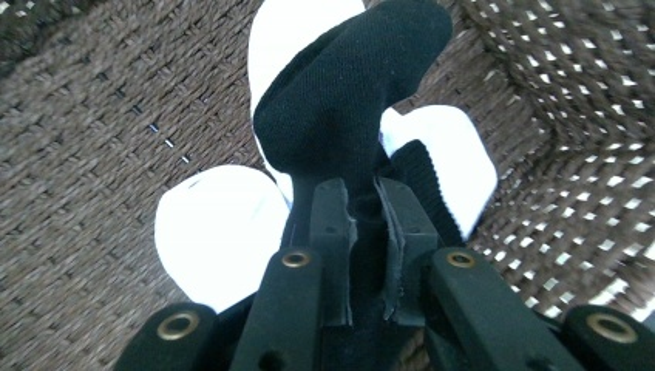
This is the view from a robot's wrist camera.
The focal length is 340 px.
Q: Work out whether the woven basket floor at (91, 155) or the black sock at (346, 99) is the more distant one.
A: It's the woven basket floor.
Q: closest to cam between point (499, 78) and point (436, 37)?
A: Point (436, 37) is closer.
Q: Camera-to-point (3, 249) range? Use centimetres.
A: It's 18.5cm away.
Q: What's the straight distance from the woven basket floor at (91, 155) over to the black sock at (346, 99)? Use centimetres.
A: 16.2cm
Q: I wonder if point (53, 153) is further away from the camera than point (405, 209). True or false?
A: True
Q: How much distance separates the camera from point (198, 25)? Use centimetres.
A: It's 18.8cm away.
Q: What's the distance to point (193, 243) from the camera position? Use centimetres.
A: Somewhere near 19.7cm.
